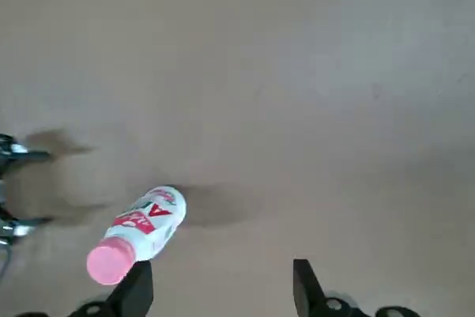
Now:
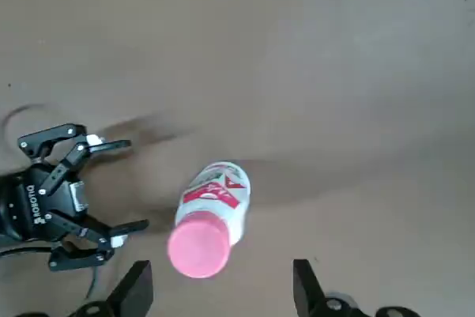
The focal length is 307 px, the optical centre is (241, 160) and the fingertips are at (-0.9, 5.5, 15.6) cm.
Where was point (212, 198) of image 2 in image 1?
[130, 226]
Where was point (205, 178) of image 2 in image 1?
[138, 203]
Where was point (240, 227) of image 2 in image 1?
[154, 247]
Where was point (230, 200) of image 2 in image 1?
[147, 227]
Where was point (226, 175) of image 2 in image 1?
[156, 203]
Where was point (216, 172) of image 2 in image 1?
[149, 200]
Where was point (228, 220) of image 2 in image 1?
[136, 244]
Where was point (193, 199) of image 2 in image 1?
[117, 224]
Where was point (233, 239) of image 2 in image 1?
[139, 258]
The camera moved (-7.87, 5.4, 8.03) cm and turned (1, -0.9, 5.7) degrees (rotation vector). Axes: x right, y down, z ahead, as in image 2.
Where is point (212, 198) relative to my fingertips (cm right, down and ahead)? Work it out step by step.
Same point in image 1: (130, 226)
Lens distortion: small
Corrected for the turn = (130, 226) rotated by (-1, 0.9, -5.7) degrees = (142, 242)
Shift in x = 142 - 212 = -70 px
Pixels from centre = 142 - 241 = -99 px
Depth = (focal length × move right - pixels from centre × move ahead) / shift = (307 × (-7.87) - (-99) × 8.03) / (-70) = (-2416.09 - (-794.97)) / (-70) = -1621.12 / (-70) = 23.2 cm
Right of the camera = (x - centre x) × depth / focal length = (212 - 241) × 23.2 / 307 = -2.2 cm
Down from the camera = (y - centre y) × depth / focal length = (198 - 160) × 23.2 / 307 = 2.9 cm
Offset = (right, down, depth) - fingertips = (-2.2, 2.9, 23.2) - (-0.9, 5.5, 15.6) = (-1.3, -2.6, 7.6) cm
Between the fingers? no
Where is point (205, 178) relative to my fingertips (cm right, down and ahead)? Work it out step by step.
Same point in image 1: (138, 203)
Lens distortion: small
Corrected for the turn = (138, 203) rotated by (-1, 0.9, -5.7) degrees = (148, 218)
Shift in x = 148 - 205 = -57 px
Pixels from centre = 148 - 241 = -93 px
Depth = (focal length × move right - pixels from centre × move ahead) / shift = (307 × (-7.87) - (-93) × 8.03) / (-57) = (-2416.09 - (-746.79)) / (-57) = -1669.3 / (-57) = 29.3 cm
Right of the camera = (x - centre x) × depth / focal length = (205 - 241) × 29.3 / 307 = -3.4 cm
Down from the camera = (y - centre y) × depth / focal length = (178 - 160) × 29.3 / 307 = 1.7 cm
Offset = (right, down, depth) - fingertips = (-3.4, 1.7, 29.3) - (-0.9, 5.5, 15.6) = (-2.5, -3.8, 13.7) cm
Between the fingers? no
